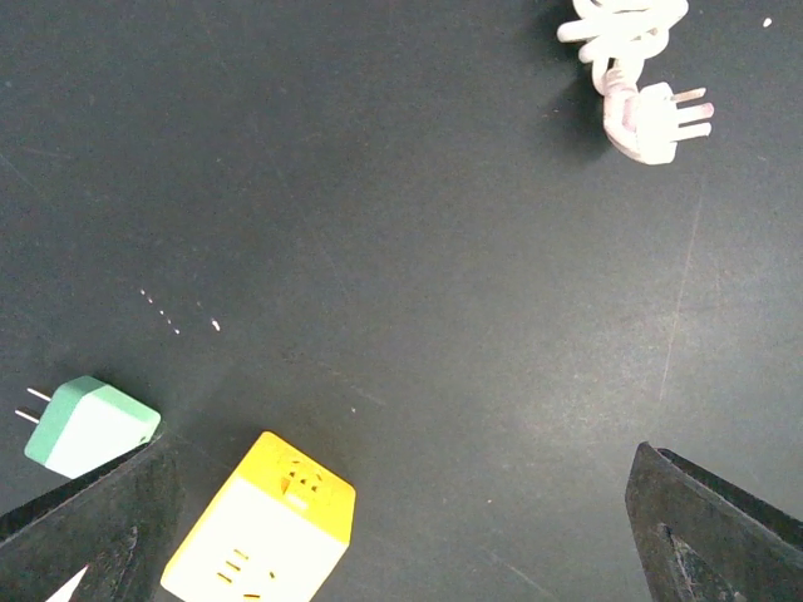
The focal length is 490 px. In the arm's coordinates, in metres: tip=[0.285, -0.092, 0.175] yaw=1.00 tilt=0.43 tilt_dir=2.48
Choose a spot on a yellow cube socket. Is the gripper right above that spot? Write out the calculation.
Yellow cube socket: at (271, 536)
Spot straight below the gripper: (395, 359)
Gap right in the picture ≈ -0.052 m
Gap up in the picture ≈ -0.067 m
Picture right, in the arm's axes = (cos(yaw), sin(yaw)) = (cos(1.00), sin(1.00)) = (0.540, 0.841)
Picture up, in the arm's axes = (-sin(yaw), cos(yaw)) = (-0.841, 0.540)
Move = gap right × picture right + gap up × picture up = -0.052 × (0.540, 0.841) + (-0.067) × (-0.841, 0.540) = (0.028, -0.080) m
Goal = tip + move = (0.285, -0.092) + (0.028, -0.080) = (0.313, -0.172) m
Distance to move = √(0.028² + (-0.080)²) = 0.085 m
Lined up (within 0.02 m)? 0.085 ≥ 0.02, so no
